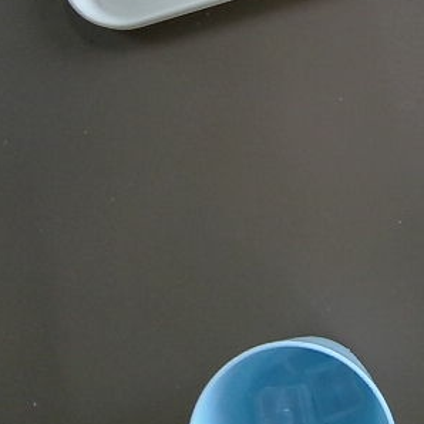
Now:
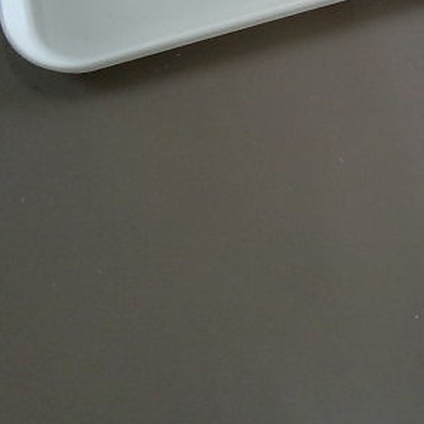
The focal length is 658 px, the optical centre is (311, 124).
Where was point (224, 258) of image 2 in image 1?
[247, 177]
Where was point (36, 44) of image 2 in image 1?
[92, 6]
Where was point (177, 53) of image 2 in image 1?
[206, 12]
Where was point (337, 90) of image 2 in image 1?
[338, 42]
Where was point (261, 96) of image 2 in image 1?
[275, 47]
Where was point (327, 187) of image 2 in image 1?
[330, 120]
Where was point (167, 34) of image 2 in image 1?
out of view
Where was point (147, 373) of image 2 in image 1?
[189, 265]
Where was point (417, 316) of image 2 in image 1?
[401, 221]
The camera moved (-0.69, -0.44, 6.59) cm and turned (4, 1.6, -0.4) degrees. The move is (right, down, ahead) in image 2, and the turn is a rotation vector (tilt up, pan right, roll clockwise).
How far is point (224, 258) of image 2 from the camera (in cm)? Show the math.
In image 1: (247, 177)
Lens distortion: small
Without the rotation = (247, 177) rotated by (-4, -1.6, 0.4) degrees = (227, 223)
Disparity in y = 223 − 258 = -35 px
Pixels from centre = 223 − 124 = 99 px
Depth = (focal length × move down − pixels from centre × move ahead) / disparity = (658 × (-0.44) − 99 × 6.59) / (-35) = (-289.52 − 652.41) / (-35) = -941.93 / (-35) = 26.9 cm
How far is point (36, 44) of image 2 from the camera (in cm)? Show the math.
In image 1: (92, 6)
Lens distortion: small
Without the rotation = (92, 6) rotated by (-4, -1.6, 0.4) degrees = (74, 50)
Disparity in x = 74 − 36 = 38 px
Pixels from centre = 74 − 311 = -237 px
Depth = (focal length × move right − pixels from centre × move ahead) / disparity = (658 × (-0.69) − (-237) × 6.59) / 38 = (-454.02 − (-1561.83)) / 38 = 1107.81 / 38 = 29.2 cm
